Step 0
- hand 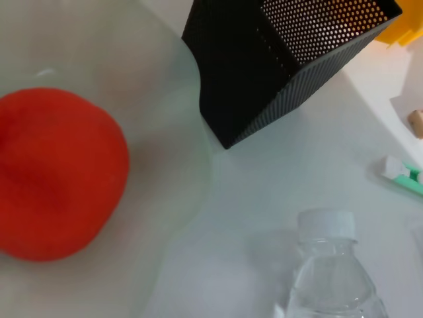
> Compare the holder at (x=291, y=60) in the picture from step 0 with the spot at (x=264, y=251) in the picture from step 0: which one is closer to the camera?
The holder at (x=291, y=60) in the picture from step 0.
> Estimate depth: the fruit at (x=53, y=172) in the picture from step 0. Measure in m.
0.183 m.
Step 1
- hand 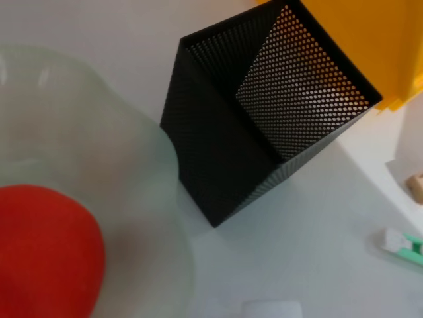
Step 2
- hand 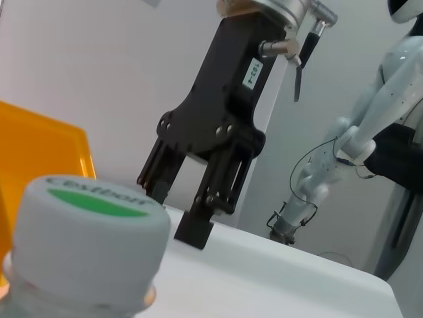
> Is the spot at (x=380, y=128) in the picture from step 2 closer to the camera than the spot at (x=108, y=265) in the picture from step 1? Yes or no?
No.
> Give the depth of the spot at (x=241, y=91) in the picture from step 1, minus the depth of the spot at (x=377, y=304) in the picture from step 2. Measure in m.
-0.393 m.
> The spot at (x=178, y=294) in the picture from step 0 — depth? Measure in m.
0.240 m.
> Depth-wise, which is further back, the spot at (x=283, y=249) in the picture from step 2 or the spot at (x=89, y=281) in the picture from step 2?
The spot at (x=283, y=249) in the picture from step 2.
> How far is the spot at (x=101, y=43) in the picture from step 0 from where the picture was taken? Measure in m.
0.241 m.
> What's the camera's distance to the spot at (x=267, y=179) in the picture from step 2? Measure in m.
2.632 m.
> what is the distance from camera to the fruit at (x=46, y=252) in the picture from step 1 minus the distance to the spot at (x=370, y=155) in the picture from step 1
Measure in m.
-0.133 m.
